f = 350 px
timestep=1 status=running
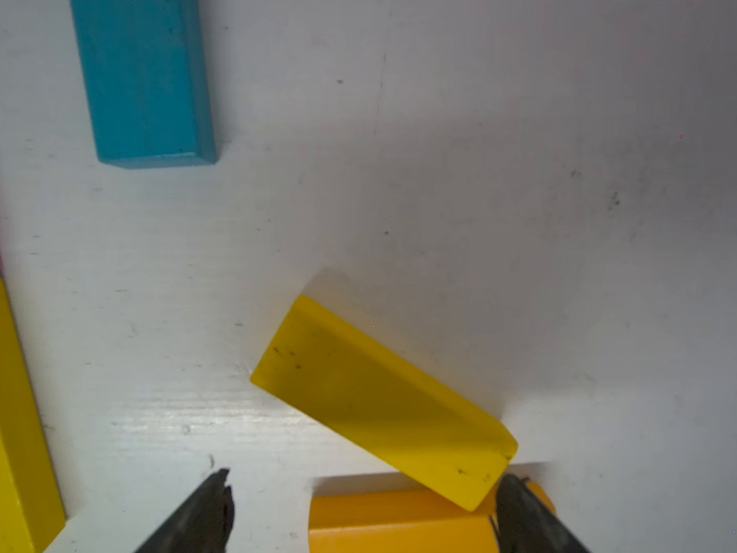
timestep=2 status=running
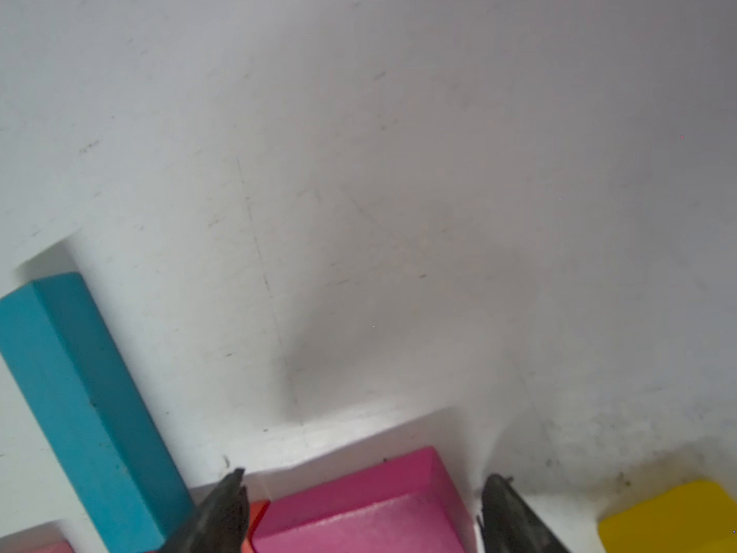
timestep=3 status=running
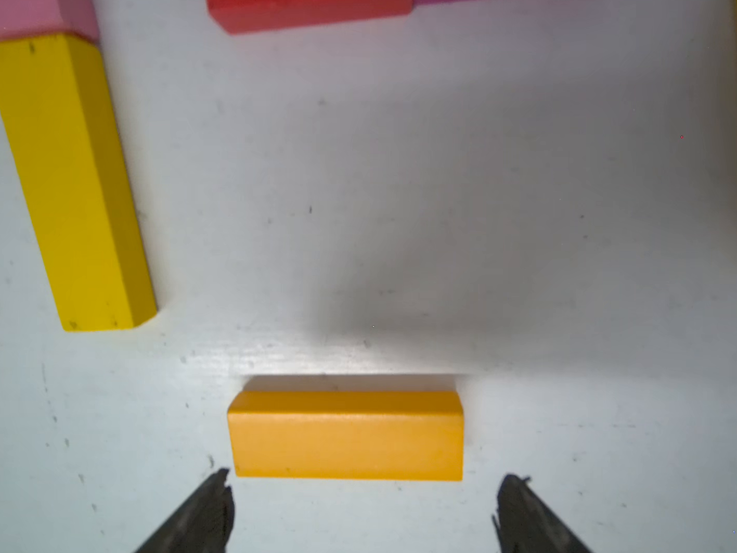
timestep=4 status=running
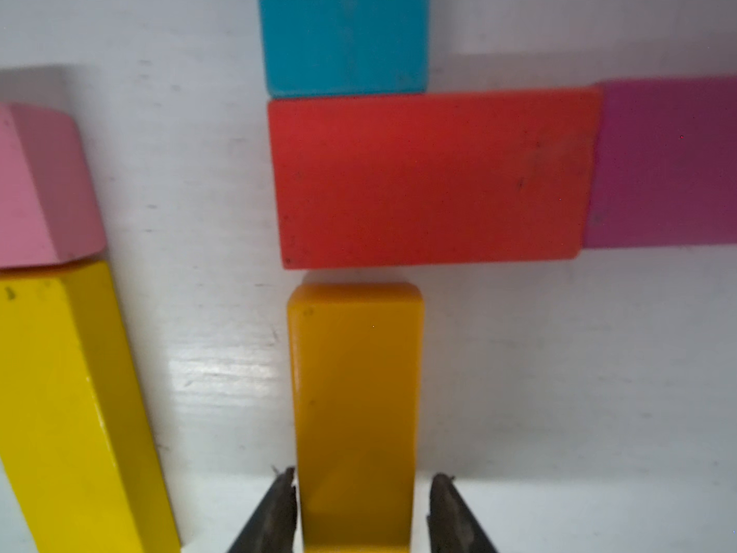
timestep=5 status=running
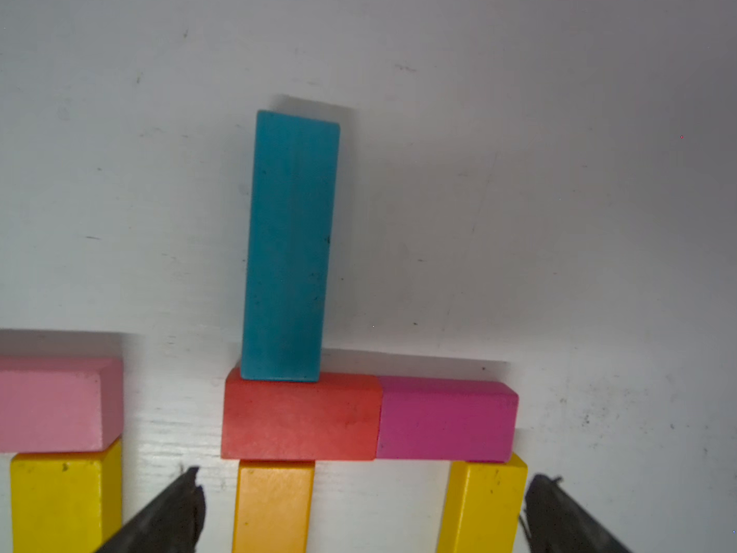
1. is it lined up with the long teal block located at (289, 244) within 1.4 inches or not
nope
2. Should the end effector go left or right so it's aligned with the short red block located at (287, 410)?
left
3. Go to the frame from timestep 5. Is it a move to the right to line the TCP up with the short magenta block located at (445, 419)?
yep
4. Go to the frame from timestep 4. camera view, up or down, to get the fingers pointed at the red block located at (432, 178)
up
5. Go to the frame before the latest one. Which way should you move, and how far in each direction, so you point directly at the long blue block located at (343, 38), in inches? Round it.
0 inches left, 4 inches up
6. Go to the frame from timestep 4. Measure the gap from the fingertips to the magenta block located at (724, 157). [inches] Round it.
4 inches
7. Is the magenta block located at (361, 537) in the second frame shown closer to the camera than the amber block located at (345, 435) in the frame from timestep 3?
yep
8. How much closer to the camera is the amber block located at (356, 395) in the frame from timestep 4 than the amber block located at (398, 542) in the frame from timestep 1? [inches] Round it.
2 inches
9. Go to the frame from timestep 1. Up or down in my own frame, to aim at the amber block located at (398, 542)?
down
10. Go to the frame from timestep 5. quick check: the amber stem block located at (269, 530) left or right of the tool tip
left
